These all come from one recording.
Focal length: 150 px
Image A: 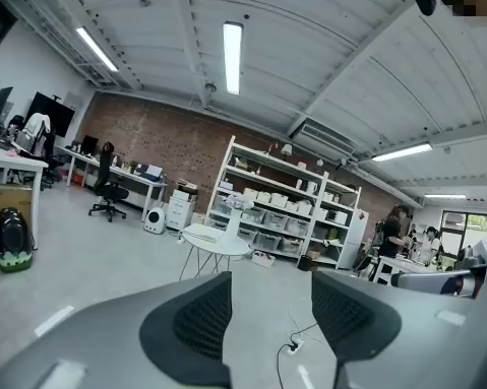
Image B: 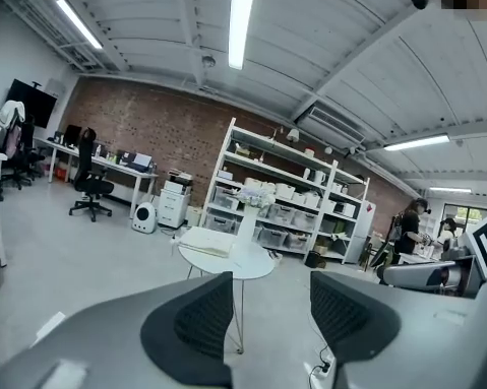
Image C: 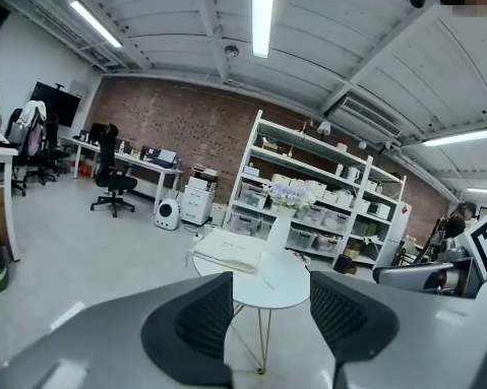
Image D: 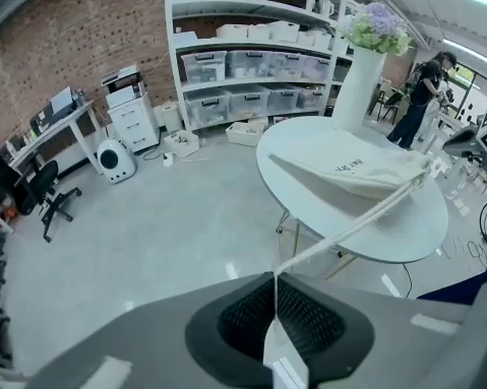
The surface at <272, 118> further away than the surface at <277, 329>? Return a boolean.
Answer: True
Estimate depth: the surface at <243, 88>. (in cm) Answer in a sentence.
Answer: From the viewpoint of this photo, the surface at <243, 88> is 156 centimetres away.
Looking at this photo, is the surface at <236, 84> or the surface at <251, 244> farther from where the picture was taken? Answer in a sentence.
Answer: Of the surface at <236, 84> and the surface at <251, 244>, the one farther from the camera is the surface at <236, 84>.
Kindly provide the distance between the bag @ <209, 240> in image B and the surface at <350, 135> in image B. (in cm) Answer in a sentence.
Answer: The direct distance between the bag @ <209, 240> in image B and the surface at <350, 135> in image B works out to 299 centimetres.
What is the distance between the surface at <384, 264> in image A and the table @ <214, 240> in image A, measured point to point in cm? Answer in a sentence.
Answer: The distance separating the surface at <384, 264> in image A and the table @ <214, 240> in image A is roughly 222 centimetres.
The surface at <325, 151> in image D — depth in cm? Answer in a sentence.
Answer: Judging by eye, the surface at <325, 151> in image D is 27 centimetres from the camera.
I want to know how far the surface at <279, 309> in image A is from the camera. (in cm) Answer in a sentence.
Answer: The surface at <279, 309> in image A lies at roughly 128 centimetres from the camera.
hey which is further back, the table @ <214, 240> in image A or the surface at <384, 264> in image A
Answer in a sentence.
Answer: In terms of distance to the camera, between the table @ <214, 240> in image A and the surface at <384, 264> in image A the larger belongs to the surface at <384, 264> in image A.
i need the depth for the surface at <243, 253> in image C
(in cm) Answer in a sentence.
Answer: In camera coordinates, the surface at <243, 253> in image C has a depth of 60 centimetres.
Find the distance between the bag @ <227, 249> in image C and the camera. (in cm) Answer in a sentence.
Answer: The bag @ <227, 249> in image C has a depth from the camera of 59 centimetres.
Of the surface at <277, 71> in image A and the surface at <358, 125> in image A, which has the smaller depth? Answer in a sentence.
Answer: In the comparison between the surface at <277, 71> in image A and the surface at <358, 125> in image A, the closer to the camera is the surface at <277, 71> in image A.
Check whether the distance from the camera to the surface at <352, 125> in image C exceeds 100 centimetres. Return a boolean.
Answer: True
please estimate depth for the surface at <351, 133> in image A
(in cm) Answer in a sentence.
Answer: The surface at <351, 133> in image A appears at a camera distance of 246 centimetres.
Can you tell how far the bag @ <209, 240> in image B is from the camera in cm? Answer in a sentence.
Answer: Relative to the camera, the bag @ <209, 240> in image B sits at a depth of 78 centimetres.
